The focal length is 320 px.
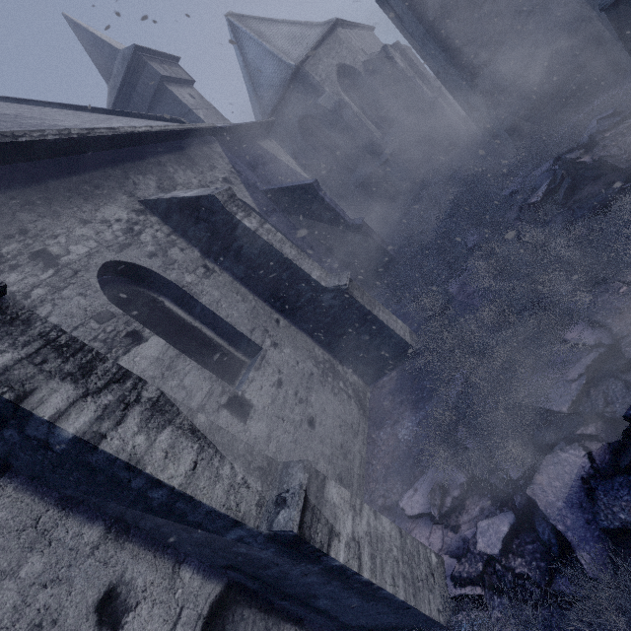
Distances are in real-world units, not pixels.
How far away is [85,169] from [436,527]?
7596 mm

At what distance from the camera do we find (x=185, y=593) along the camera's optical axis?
3020mm

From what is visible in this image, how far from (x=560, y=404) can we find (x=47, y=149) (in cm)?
761

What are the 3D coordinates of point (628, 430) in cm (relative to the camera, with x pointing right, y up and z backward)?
(272, -100, -274)

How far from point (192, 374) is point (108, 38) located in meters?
23.7

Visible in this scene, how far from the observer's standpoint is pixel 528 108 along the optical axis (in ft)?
27.1

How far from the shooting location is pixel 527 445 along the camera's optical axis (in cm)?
346

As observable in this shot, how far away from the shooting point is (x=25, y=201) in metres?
4.31

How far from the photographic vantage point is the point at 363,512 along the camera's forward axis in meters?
3.08

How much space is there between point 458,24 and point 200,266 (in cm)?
859

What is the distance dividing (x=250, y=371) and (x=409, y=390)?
3024 mm

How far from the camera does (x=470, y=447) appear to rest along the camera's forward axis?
12.3ft

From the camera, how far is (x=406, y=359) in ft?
22.0

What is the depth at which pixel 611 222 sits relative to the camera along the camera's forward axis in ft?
14.9

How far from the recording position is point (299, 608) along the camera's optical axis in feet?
11.3

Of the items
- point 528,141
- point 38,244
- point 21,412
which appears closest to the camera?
point 21,412

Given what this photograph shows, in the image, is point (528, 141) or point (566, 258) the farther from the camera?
point (528, 141)

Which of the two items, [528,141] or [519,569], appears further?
[528,141]

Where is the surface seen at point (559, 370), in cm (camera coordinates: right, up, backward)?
(285, -64, -369)

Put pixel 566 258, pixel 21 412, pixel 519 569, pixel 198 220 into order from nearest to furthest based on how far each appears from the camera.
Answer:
pixel 21 412, pixel 519 569, pixel 566 258, pixel 198 220

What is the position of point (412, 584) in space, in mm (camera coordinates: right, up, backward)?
(913, -2525, -2965)

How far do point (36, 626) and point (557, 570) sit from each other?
4.19 m

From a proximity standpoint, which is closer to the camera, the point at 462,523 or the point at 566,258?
the point at 462,523
